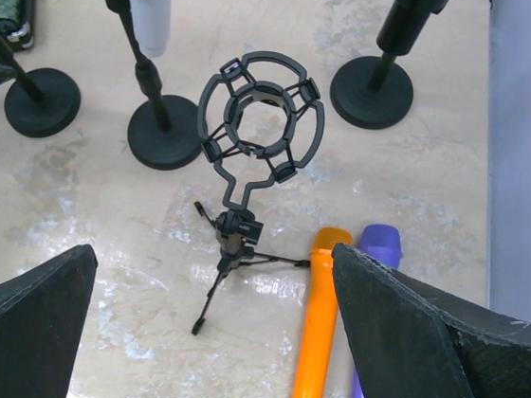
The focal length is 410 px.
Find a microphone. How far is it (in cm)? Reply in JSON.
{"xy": [151, 9], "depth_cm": 31.2}
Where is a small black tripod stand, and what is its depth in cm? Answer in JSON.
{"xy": [237, 228], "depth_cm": 31.5}
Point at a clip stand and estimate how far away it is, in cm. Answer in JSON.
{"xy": [162, 127], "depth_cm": 54.2}
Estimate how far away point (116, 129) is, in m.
0.579
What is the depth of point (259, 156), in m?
0.318
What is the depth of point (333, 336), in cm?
45.0
